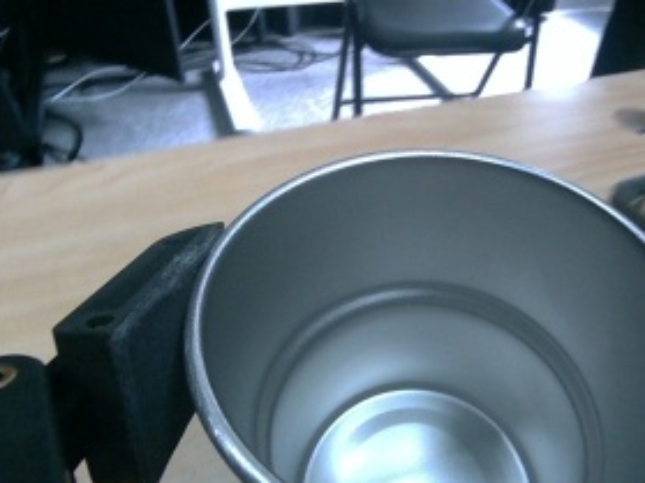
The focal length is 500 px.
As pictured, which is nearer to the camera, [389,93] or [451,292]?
[451,292]

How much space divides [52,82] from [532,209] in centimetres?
201.6

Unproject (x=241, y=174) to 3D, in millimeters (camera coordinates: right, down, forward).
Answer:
(-55, -47, 361)

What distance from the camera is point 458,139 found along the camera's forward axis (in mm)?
392

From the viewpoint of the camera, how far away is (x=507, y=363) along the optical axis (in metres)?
0.11

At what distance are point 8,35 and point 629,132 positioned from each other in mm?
1621

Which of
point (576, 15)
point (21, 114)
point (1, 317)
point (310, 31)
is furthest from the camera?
point (576, 15)

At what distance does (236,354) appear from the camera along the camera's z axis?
90 millimetres

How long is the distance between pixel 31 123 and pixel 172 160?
1197 mm

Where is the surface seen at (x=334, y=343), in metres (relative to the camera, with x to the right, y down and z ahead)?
(0.003, 0.023, 0.112)

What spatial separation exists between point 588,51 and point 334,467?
240.9cm

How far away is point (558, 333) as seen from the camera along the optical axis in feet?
0.32

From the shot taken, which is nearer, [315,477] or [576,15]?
[315,477]

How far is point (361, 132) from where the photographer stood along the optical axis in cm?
40.2

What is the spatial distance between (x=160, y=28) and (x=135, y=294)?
1.55 meters

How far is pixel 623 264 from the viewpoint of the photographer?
0.271 ft

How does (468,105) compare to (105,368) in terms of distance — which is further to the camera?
(468,105)

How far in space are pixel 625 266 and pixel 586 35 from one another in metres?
2.60

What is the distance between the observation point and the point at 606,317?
8.6cm

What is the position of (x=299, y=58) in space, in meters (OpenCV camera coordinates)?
(-0.083, -0.702, 1.945)

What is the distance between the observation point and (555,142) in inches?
15.30

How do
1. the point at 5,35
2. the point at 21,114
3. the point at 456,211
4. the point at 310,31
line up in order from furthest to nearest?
1. the point at 310,31
2. the point at 5,35
3. the point at 21,114
4. the point at 456,211

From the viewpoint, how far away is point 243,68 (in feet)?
6.20
